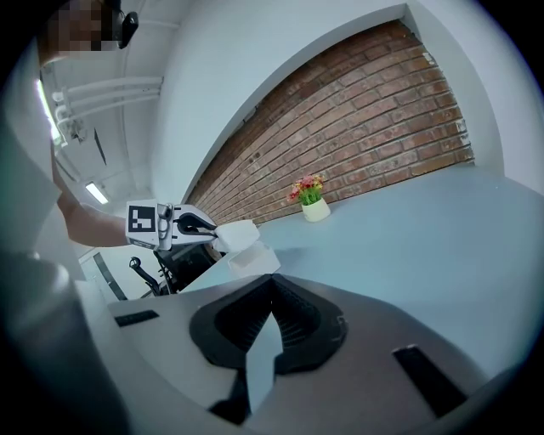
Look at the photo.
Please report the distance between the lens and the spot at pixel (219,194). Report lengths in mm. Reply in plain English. Close to 1189mm.
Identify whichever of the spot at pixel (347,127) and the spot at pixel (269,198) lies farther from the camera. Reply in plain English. I'd go with the spot at pixel (269,198).
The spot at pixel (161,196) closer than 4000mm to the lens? yes
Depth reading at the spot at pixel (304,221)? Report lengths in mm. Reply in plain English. 590mm.
